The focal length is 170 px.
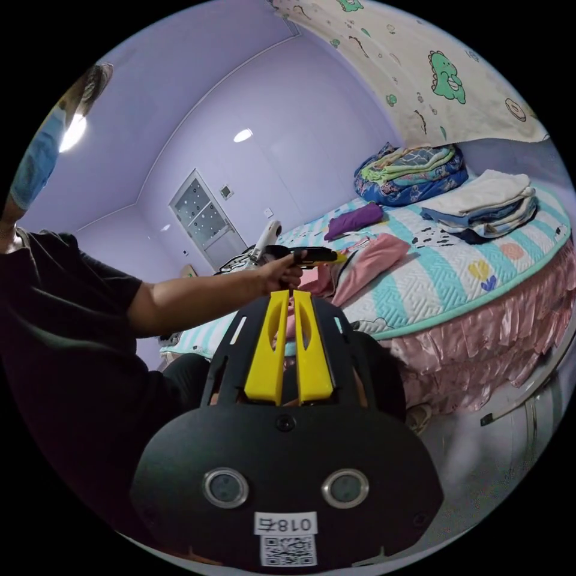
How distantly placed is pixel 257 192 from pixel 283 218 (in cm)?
38.6

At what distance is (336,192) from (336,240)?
0.951 meters

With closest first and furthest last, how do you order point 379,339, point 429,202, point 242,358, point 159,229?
1. point 242,358
2. point 379,339
3. point 429,202
4. point 159,229

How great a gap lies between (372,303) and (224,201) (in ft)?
6.413

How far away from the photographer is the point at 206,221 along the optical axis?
1898 millimetres

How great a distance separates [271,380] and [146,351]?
2736mm

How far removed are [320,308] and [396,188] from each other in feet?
2.628

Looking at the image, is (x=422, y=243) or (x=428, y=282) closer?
(x=428, y=282)

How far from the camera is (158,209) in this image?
6.531 ft

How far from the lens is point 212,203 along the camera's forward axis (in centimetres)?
172.9

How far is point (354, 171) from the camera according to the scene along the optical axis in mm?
1173

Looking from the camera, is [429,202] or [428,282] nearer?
[428,282]

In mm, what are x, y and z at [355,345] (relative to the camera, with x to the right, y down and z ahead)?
(32, 26, 78)

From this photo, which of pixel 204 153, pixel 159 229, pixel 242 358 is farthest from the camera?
pixel 159 229

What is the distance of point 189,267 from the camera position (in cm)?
241.2

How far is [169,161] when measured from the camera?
1473 mm

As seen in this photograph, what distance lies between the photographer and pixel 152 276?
7.099ft

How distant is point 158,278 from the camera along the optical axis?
2258 mm

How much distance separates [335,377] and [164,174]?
9.455 ft

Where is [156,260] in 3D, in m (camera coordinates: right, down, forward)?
(-2.236, -0.550, 2.294)

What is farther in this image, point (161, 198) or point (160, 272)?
point (160, 272)

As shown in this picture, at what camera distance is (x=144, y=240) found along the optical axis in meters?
2.168

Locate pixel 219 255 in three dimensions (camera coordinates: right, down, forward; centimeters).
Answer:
(-96.8, -52.2, 216.6)
